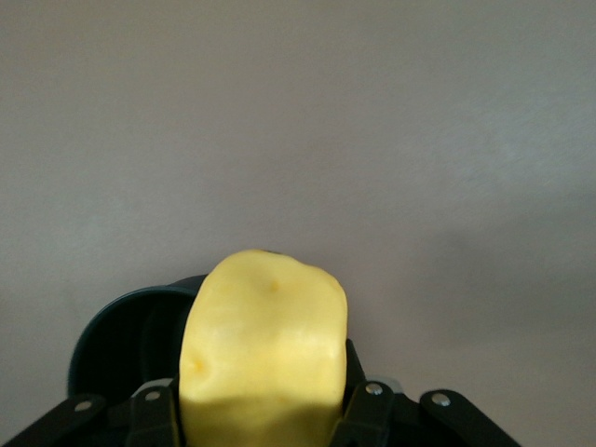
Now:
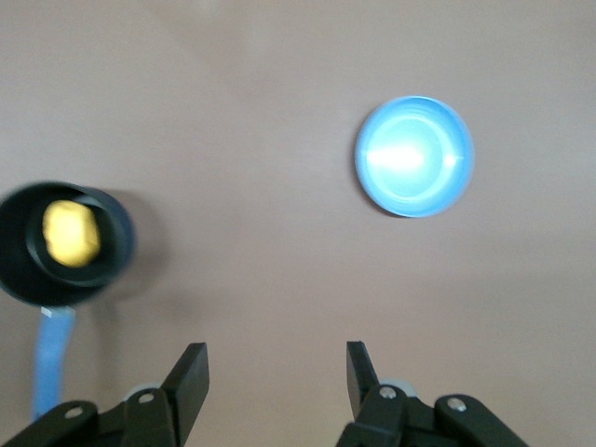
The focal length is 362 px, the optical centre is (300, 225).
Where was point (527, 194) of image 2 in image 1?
out of view
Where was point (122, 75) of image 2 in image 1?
[234, 90]
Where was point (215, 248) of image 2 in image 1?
[437, 355]
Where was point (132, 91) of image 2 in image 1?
[253, 111]
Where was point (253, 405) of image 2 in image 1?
out of view
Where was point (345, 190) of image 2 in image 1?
out of view
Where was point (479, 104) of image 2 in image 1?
out of view
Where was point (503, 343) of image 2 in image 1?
out of view
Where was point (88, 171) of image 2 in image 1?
[207, 254]
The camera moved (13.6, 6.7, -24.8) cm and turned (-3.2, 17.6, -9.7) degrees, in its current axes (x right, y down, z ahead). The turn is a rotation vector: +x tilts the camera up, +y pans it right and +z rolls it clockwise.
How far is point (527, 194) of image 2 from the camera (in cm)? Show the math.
In image 1: out of view, so can't triangulate
Estimated depth: about 65.0 cm
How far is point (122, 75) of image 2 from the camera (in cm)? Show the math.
In image 1: (234, 90)
Lens distortion: small
Corrected for the turn = (234, 90) rotated by (3.2, -17.6, 9.7) degrees = (135, 30)
Shift in y = 30 - 75 = -45 px
Pixels from centre = 30 - 225 = -195 px
Depth = (focal length * move down - pixels from centre * move ahead) / shift = (362 * 6.7 - (-195) * (-24.8)) / (-45) = (2425.4 - 4836) / (-45) = -2410.6 / (-45) = 53.6 cm
